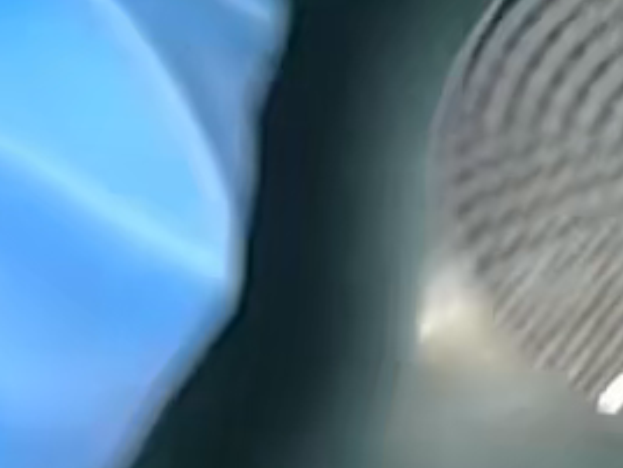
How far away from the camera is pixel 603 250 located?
0.32m

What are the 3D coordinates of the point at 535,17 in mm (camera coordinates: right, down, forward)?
(50, -48, 326)

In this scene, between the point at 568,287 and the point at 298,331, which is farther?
the point at 298,331

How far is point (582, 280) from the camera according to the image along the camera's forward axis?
318mm

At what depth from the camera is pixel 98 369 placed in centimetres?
21.1

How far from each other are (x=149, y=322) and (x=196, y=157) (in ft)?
0.10

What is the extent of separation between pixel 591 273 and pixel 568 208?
0.60 inches

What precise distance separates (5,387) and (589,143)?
0.16 meters

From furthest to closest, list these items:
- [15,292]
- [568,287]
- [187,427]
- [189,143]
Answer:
[187,427], [568,287], [189,143], [15,292]

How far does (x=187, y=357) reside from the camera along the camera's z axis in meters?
0.23

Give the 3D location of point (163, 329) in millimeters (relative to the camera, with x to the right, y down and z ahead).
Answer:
(-22, 14, 222)

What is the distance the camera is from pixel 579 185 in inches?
12.63

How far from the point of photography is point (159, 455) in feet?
1.17

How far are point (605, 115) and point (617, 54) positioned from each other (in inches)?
0.54

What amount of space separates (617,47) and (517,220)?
0.143 ft

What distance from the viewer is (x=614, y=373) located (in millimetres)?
314

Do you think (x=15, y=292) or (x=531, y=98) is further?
(x=531, y=98)

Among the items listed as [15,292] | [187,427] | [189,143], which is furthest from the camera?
[187,427]

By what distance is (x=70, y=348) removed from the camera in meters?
0.21

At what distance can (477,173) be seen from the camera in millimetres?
325

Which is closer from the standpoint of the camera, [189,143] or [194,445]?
[189,143]

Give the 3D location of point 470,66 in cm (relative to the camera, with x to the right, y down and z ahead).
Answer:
(3.5, -3.7, 32.7)

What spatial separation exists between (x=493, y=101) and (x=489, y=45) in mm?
13
